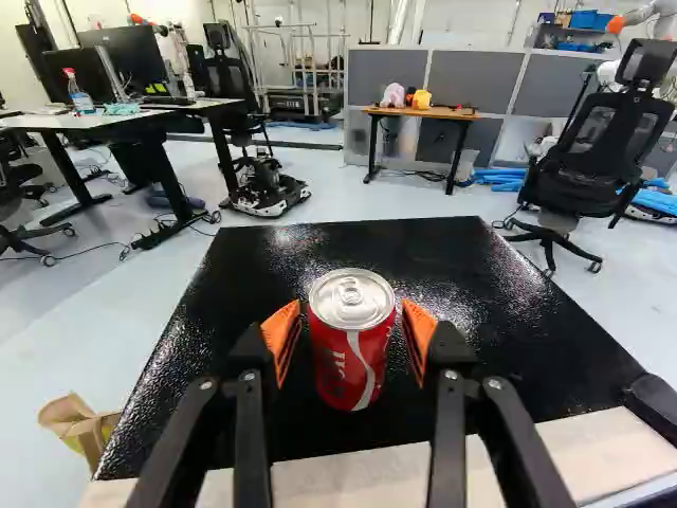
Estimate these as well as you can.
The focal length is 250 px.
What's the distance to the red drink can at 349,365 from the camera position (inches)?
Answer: 6.4 inches
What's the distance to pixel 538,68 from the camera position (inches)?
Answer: 90.2 inches
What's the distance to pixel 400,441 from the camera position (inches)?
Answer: 7.4 inches
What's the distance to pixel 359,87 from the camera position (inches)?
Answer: 103.0 inches
